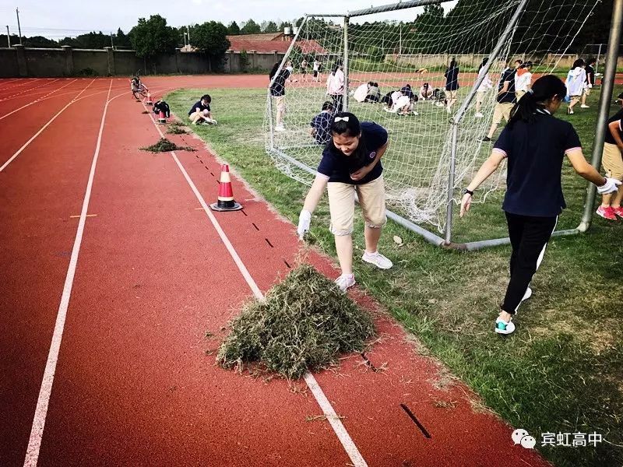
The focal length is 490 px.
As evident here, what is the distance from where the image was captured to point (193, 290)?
4.89m

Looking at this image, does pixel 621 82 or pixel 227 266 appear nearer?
pixel 227 266

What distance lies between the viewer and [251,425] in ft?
10.2

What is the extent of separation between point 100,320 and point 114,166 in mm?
6664

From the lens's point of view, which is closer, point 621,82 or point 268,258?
point 268,258

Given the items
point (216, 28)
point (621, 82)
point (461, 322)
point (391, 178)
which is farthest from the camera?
point (216, 28)

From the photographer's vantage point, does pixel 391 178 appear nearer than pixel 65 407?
No

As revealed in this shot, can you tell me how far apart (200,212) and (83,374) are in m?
3.91

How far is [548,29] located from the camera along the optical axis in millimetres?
6879

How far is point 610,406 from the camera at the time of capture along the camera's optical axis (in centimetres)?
314

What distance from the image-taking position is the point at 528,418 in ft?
9.99

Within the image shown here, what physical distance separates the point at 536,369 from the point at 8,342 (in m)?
4.11

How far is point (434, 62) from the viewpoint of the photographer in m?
13.1

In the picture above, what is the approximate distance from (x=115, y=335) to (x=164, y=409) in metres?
1.13

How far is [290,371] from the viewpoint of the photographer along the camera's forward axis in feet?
11.5

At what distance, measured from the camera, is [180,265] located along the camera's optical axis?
18.0 ft

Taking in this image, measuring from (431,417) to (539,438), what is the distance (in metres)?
0.63

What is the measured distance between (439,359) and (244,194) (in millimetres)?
5183

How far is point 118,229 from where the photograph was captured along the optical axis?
662cm

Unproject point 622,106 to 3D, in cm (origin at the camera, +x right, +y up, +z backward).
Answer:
(433, 177, -683)

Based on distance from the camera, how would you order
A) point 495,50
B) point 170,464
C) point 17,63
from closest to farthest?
1. point 170,464
2. point 495,50
3. point 17,63

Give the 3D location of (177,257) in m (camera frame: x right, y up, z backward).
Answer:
(-1.55, -0.28, -5.71)

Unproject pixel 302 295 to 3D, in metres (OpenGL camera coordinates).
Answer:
(-0.07, -0.49, -3.86)
